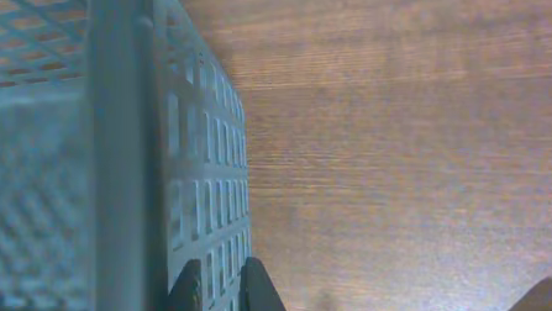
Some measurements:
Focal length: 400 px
What depth would a depth sensor at the camera report for the spot at (385, 246), in centimetres? Answer: 34.6
How far from the camera would you say the spot at (282, 185) is, in centimetres? Answer: 36.3
I want to know how far the spot at (335, 205) is from the camera. Report lengths in centimetres. Answer: 35.4
What is the depth value of the spot at (71, 125), in centimetres? Answer: 36.6
Please tell me the depth of the spot at (526, 147) as seen from the camera. Report lengths in centimetres. Answer: 33.2
The spot at (351, 57) to the spot at (71, 125), how far, in centimetres? Answer: 27.0
